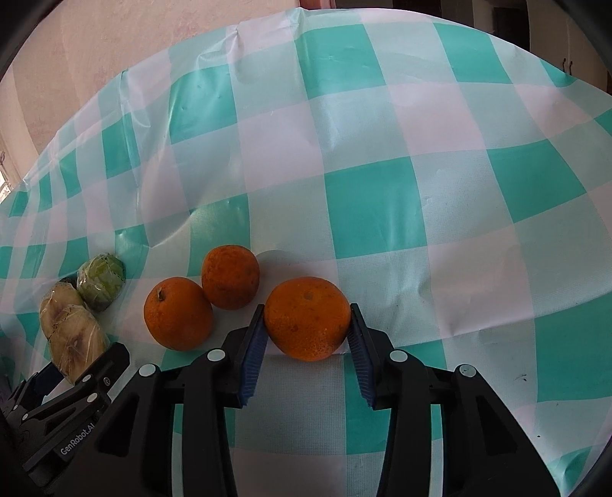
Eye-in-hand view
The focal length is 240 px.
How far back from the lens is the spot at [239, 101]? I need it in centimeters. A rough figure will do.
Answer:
Somewhere near 15cm.
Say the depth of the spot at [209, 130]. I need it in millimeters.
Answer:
Estimated at 153mm.
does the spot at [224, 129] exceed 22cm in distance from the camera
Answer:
Nope.
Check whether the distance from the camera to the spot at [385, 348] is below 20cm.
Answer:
Yep.
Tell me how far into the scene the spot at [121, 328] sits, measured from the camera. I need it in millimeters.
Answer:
Looks like 140mm.
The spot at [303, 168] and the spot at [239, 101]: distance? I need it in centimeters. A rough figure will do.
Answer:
roughly 8cm
